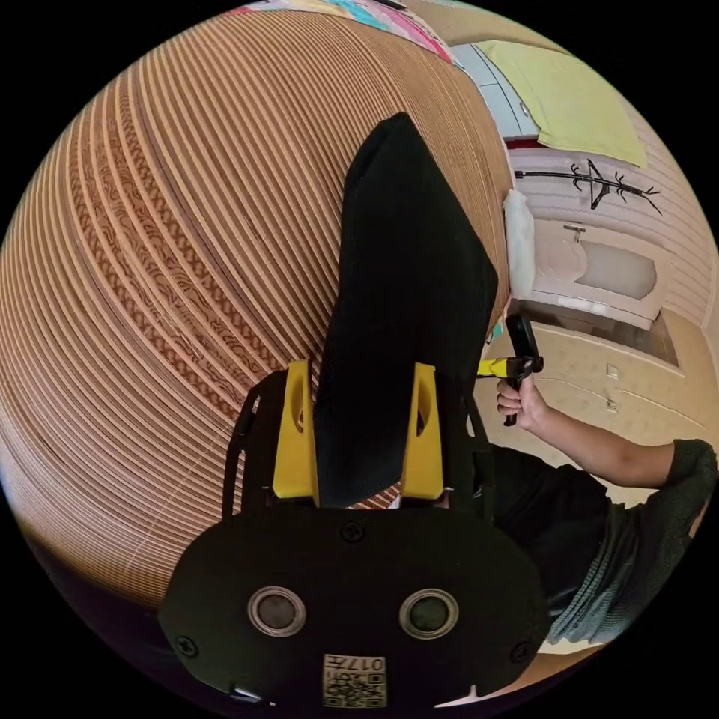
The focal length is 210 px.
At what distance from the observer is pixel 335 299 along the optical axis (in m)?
0.159

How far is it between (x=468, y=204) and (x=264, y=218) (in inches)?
13.13

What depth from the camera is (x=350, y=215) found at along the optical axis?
0.123m

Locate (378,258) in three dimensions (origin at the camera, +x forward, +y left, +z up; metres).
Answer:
(0.144, -0.012, 0.079)

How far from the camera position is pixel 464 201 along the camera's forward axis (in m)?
0.250

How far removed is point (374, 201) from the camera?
5.04 inches

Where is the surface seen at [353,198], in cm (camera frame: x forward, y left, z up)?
(12.0, 0.5, 11.6)

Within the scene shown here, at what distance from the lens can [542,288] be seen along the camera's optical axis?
1.372 m

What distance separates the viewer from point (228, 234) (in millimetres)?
89

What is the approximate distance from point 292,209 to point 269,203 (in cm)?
1.5

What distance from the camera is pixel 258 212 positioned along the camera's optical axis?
0.310 ft

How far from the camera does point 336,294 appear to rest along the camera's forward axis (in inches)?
6.24

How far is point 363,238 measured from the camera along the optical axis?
0.133m

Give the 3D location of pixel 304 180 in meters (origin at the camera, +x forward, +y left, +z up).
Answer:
(0.101, 0.036, 0.117)

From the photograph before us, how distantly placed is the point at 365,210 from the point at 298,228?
0.166ft
